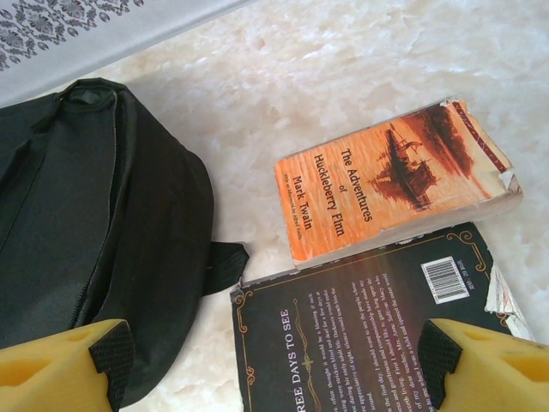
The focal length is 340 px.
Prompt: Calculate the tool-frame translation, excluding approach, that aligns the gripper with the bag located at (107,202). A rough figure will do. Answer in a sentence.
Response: You'd move 12 centimetres left and 3 centimetres down.

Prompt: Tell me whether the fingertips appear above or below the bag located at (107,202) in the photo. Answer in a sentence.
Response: In the photo, the fingertips are below the bag located at (107,202).

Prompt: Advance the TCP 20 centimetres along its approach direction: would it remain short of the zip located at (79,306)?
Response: No

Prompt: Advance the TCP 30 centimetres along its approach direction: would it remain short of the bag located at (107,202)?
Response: No

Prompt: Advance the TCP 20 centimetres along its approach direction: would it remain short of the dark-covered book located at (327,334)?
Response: No

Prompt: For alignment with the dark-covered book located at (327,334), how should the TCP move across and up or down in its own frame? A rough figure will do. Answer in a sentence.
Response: Shift 4 centimetres right and 13 centimetres down.

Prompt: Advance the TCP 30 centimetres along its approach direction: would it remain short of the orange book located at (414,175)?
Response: No

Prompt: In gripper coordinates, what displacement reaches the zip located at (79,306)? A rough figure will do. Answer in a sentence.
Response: It's 13 centimetres left, 8 centimetres down and 10 centimetres forward.

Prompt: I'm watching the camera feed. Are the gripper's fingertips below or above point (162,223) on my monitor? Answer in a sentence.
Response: The gripper's fingertips appear below point (162,223) in the 2D image.

